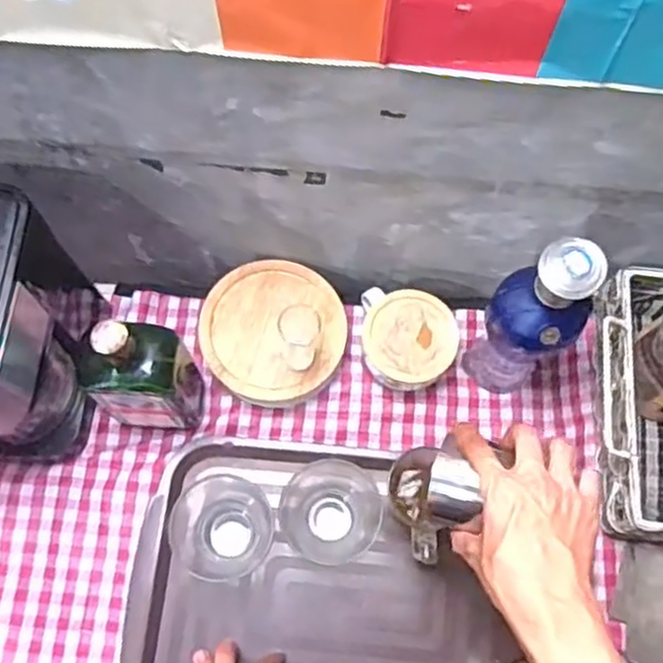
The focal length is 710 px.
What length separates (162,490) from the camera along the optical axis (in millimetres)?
727

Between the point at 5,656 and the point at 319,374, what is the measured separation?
40.7 cm

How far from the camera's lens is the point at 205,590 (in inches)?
27.99

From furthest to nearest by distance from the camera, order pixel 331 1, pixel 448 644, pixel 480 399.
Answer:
pixel 480 399 > pixel 448 644 > pixel 331 1

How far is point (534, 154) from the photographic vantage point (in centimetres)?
56.7

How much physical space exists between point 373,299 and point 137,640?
0.414 m

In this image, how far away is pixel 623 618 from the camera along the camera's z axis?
66.2 centimetres

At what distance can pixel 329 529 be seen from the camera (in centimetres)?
71.6

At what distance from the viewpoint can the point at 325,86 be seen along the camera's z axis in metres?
0.519

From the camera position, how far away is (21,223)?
22.59 inches

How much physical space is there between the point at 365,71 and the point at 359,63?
0.011m

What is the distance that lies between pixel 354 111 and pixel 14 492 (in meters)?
0.513

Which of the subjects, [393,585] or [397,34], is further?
[393,585]

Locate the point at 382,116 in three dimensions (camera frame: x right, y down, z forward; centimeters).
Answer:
(3.8, -16.3, 53.9)

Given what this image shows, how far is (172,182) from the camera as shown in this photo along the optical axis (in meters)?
0.648

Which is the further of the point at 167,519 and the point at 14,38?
the point at 167,519

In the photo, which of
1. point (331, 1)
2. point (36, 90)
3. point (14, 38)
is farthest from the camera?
point (36, 90)

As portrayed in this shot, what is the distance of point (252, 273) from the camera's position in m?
0.764

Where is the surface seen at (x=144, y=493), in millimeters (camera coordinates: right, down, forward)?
(-194, 168, 738)

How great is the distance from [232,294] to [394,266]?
0.176 metres

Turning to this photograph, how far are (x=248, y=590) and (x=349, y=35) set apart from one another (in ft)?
1.716

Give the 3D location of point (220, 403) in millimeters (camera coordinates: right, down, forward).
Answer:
(-120, 78, 771)

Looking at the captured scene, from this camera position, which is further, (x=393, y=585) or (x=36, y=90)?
(x=393, y=585)
